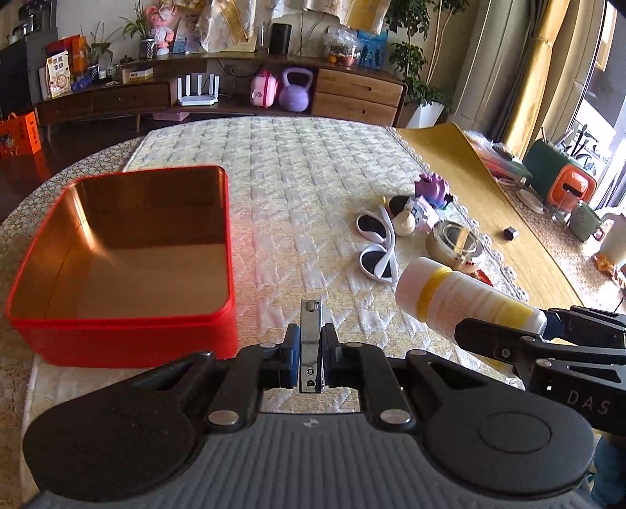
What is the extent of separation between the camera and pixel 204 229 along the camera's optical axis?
0.29 metres

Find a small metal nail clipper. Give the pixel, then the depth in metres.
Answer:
(310, 345), 0.119 metres

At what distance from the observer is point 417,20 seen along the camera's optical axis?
45.54 inches

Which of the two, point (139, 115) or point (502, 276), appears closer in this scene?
point (502, 276)

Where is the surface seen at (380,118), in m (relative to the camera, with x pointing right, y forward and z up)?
(0.419, 1.550, 0.844)

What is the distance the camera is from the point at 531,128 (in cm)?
121.7

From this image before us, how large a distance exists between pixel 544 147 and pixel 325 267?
0.68 metres

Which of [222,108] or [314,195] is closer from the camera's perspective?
[314,195]

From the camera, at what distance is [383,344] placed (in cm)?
23.4

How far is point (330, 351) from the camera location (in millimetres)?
101

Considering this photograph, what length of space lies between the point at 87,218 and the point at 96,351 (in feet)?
0.61

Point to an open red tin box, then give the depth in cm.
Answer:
(121,266), 24.2 cm

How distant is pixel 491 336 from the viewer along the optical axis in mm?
132

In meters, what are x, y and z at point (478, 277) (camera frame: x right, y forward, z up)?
(0.185, 0.283, -0.018)

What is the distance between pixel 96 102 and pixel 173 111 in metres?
0.56

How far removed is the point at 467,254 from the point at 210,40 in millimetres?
1829

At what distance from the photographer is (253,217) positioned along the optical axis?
32.4 centimetres

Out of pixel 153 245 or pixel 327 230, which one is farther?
pixel 327 230

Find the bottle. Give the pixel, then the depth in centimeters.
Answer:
(462, 300), 16.1 centimeters

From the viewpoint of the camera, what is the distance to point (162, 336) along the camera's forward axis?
15.7 centimetres
